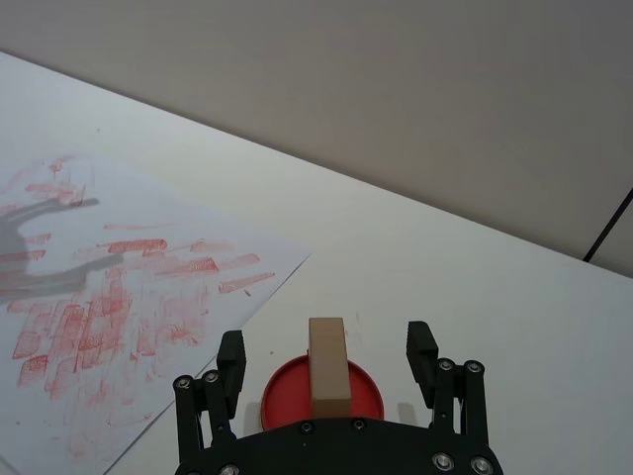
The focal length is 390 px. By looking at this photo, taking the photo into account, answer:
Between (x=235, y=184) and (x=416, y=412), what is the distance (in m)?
0.25

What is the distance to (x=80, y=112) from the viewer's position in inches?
17.99

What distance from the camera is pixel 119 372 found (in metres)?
0.21

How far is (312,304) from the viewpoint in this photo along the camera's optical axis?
264mm

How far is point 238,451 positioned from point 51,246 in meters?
0.25

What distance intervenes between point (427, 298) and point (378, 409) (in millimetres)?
105

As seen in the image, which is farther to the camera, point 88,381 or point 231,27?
point 231,27

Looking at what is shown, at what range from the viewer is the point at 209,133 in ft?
1.47

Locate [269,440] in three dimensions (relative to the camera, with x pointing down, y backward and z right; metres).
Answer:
(0.055, -0.105, -0.013)

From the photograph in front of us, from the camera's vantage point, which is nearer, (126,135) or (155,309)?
(155,309)

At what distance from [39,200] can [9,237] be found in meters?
0.05

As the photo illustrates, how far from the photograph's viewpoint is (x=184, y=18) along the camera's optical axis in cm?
41.8

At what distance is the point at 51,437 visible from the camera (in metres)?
0.18

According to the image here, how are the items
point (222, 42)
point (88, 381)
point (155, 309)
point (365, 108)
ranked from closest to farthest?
point (88, 381) → point (155, 309) → point (365, 108) → point (222, 42)

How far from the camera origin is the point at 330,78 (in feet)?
1.24

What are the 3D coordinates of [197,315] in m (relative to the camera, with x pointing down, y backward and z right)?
(0.049, -0.246, -0.077)

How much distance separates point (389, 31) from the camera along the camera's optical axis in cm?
33.7
